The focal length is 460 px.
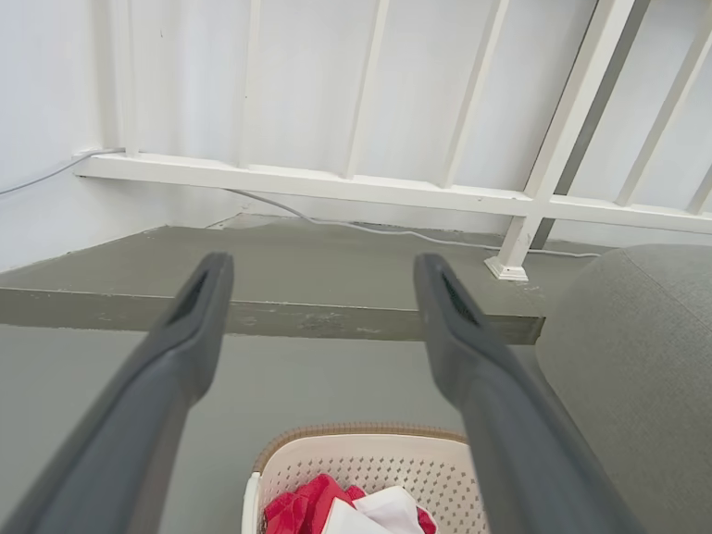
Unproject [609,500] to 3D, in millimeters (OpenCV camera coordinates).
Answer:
(32, 29, 61)

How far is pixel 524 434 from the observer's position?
66 millimetres

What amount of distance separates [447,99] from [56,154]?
0.812m

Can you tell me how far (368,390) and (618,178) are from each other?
0.834m

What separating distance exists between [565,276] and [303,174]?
25.46 inches

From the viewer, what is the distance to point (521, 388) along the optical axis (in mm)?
71

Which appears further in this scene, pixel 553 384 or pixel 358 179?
pixel 358 179

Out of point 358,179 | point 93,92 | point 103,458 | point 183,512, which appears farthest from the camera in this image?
point 358,179

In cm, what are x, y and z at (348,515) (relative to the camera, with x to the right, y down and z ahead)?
(-0.9, 26.2, 48.7)

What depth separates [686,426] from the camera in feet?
1.620

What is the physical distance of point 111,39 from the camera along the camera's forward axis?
0.637 meters

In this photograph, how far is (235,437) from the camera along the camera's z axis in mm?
628

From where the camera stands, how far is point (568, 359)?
67.0cm

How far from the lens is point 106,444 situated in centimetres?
5.8

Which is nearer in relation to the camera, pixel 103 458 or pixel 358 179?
pixel 103 458

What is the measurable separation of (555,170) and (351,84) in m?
0.454

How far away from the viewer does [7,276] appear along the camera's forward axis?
2.235 ft

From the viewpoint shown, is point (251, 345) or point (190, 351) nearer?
point (190, 351)

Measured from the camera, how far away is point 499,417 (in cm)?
6.9

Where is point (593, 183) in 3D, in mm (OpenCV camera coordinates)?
(583, -207, 1161)

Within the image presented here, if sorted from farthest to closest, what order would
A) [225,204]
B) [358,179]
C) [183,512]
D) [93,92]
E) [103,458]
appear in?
1. [225,204]
2. [358,179]
3. [93,92]
4. [183,512]
5. [103,458]

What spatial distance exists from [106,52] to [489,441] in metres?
0.804

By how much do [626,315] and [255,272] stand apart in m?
0.587
